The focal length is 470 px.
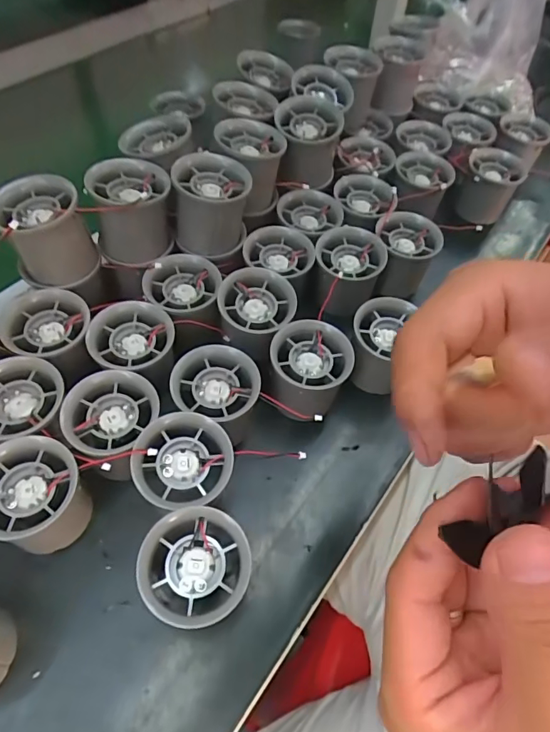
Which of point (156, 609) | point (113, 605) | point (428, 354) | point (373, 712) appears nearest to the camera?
point (428, 354)

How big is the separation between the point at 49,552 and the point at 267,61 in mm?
444

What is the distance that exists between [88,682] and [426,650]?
0.663 feet

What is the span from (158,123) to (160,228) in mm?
91

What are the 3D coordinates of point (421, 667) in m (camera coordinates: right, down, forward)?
(0.045, 0.092, 0.143)

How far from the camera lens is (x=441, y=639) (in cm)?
14.4

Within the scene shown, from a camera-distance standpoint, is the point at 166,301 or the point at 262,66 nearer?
the point at 166,301

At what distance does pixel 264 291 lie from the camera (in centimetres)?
34.9

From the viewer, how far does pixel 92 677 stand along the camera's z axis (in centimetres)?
25.4

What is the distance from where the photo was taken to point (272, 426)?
342 mm

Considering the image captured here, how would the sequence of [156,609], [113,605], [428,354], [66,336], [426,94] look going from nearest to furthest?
1. [428,354]
2. [156,609]
3. [113,605]
4. [66,336]
5. [426,94]

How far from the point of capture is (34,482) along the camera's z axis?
0.264 meters

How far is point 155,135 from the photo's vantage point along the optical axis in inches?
14.41

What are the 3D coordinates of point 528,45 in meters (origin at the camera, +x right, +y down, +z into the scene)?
(0.315, -0.398, 0.581)

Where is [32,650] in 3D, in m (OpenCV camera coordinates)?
(-0.132, 0.155, 0.255)

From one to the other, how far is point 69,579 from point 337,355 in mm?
218

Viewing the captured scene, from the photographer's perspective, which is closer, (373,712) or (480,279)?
(480,279)

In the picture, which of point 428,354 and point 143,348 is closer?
point 428,354

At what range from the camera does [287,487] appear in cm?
32.2

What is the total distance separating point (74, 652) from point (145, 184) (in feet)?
0.974

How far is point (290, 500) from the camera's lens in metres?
0.318

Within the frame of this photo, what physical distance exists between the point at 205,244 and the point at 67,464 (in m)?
0.217

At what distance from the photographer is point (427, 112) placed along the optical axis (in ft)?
1.692
